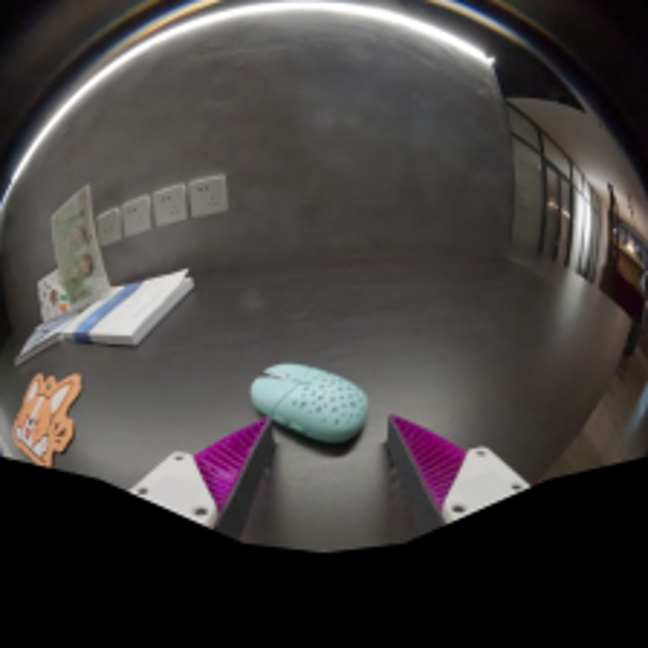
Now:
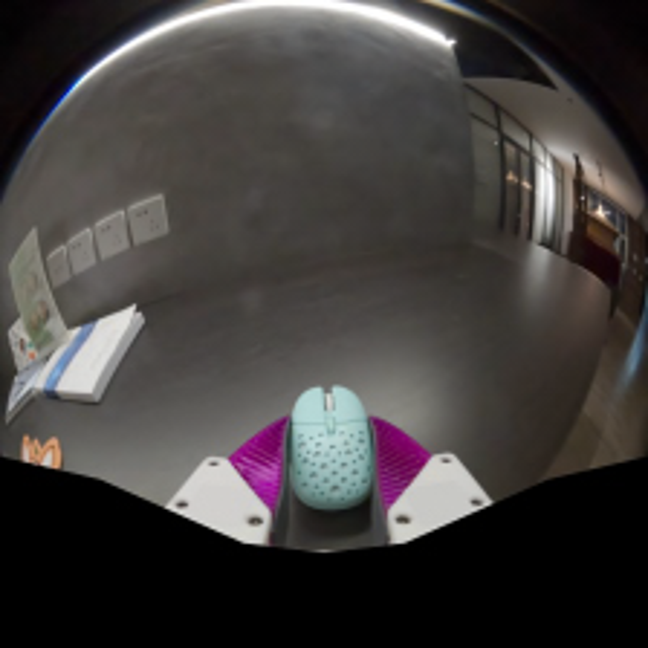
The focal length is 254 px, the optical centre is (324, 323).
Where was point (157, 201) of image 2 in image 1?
[219, 180]
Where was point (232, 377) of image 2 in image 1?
[276, 335]
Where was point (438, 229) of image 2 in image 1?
[476, 242]
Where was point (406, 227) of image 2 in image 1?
[447, 235]
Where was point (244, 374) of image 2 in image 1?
[287, 334]
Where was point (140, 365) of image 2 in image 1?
[185, 320]
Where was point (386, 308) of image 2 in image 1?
[421, 299]
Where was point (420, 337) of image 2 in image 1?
[450, 324]
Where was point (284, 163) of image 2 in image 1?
[340, 162]
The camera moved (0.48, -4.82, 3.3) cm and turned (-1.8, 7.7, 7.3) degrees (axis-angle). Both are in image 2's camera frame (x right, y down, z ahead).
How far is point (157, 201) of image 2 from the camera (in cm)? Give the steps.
In image 1: (219, 180)
Lens distortion: too large to triangulate
Depth: about 38.7 cm
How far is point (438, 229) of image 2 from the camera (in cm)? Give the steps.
In image 1: (476, 242)
Lens distortion: too large to triangulate
Depth: about 69.4 cm
